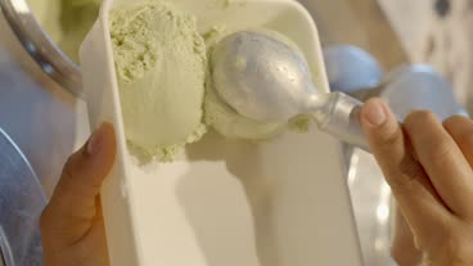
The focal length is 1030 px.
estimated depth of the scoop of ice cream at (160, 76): 467 mm
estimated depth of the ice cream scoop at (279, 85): 472 mm
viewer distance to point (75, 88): 543 mm
